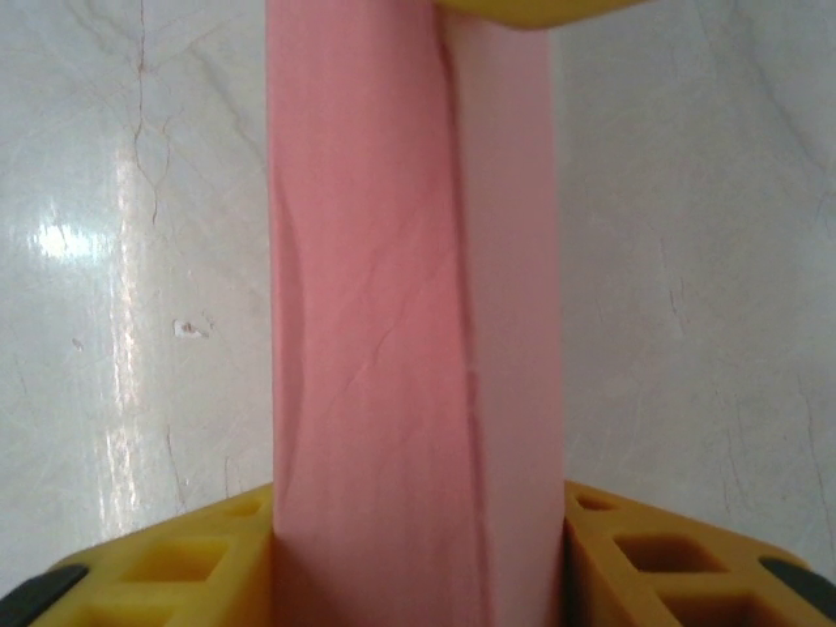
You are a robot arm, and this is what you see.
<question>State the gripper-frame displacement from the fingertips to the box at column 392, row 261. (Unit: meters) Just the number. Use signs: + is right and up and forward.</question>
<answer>[+0.00, +0.05, +0.00]</answer>
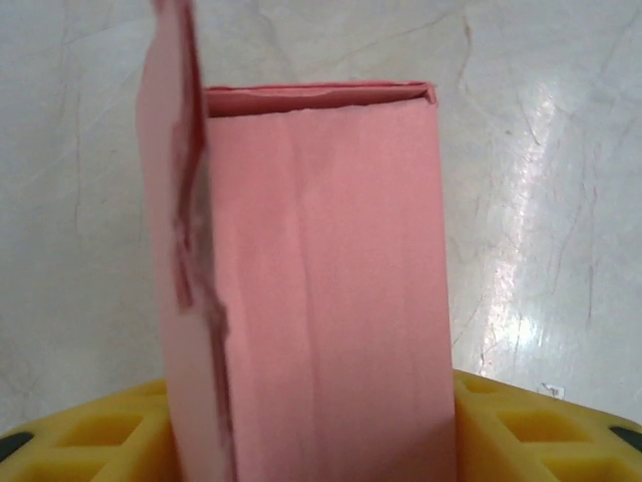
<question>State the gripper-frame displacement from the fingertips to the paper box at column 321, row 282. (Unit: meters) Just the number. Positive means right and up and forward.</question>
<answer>[+0.00, +0.04, -0.02]</answer>
